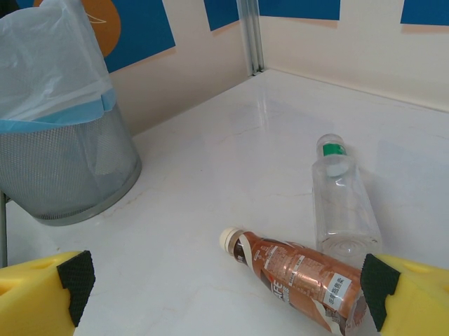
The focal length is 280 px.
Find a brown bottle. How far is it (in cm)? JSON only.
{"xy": [318, 285], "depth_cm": 23.2}
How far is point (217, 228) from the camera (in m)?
0.379
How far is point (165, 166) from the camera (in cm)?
51.6
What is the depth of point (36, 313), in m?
0.068
